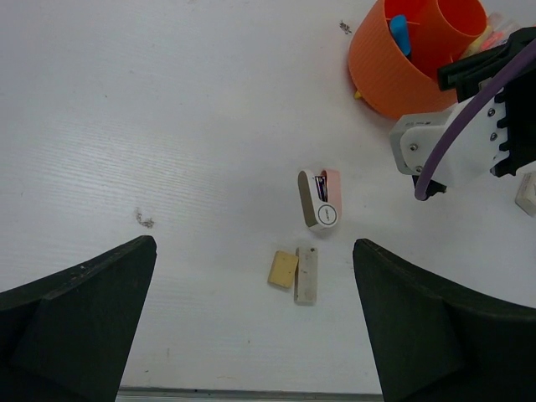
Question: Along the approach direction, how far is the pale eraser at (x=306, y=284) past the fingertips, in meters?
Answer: Around 0.062 meters to go.

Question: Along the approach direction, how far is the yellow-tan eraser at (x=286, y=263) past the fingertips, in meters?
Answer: Around 0.077 meters to go.

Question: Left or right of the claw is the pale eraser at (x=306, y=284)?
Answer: Right, that's it.

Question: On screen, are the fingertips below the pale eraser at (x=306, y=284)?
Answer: No.

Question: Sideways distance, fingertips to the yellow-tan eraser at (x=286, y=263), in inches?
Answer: 1.0 inches to the right or so.

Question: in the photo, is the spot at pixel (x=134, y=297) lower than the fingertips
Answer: Yes.

